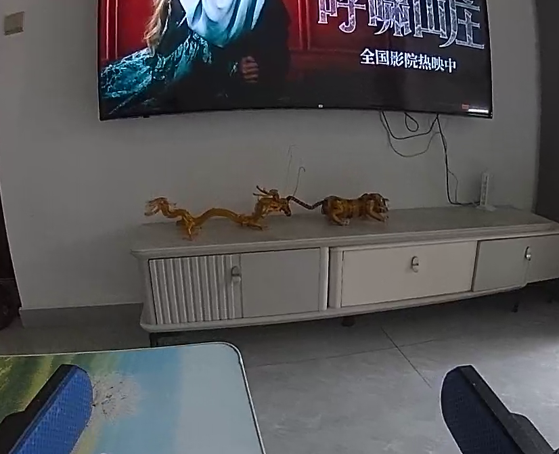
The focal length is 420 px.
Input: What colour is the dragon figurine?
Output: Golden orange
Input: Could you figure out which of the table seen at <180, 389> and the spot at pixel <2, 157> is farther away?
Output: the spot at pixel <2, 157>
Input: i need the depth for the spot at pixel <140, 68>
In m, please.
Output: about 1.29 m
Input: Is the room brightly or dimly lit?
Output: Rather dimly lit
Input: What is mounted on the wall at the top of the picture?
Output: A television
